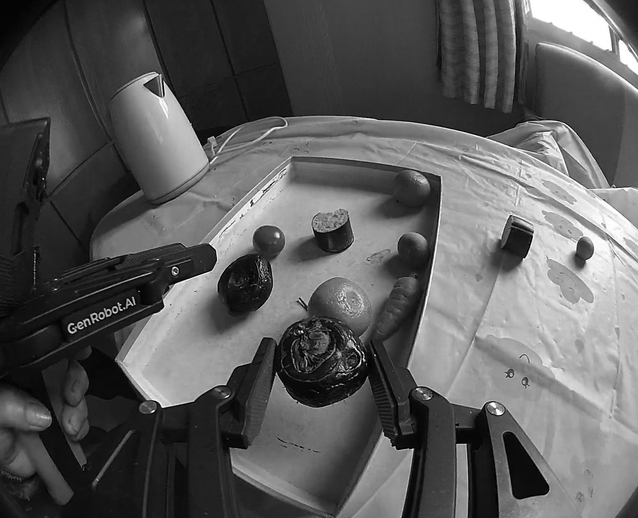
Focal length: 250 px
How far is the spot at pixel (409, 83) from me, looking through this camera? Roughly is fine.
97 centimetres
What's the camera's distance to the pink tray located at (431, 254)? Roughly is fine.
17 centimetres
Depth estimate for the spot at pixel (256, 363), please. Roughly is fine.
9 centimetres
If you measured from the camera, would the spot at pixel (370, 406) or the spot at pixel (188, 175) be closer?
the spot at pixel (370, 406)
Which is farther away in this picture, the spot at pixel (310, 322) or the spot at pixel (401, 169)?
the spot at pixel (401, 169)
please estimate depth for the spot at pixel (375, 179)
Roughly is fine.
27 centimetres
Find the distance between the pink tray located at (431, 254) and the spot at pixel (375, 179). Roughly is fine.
14 centimetres
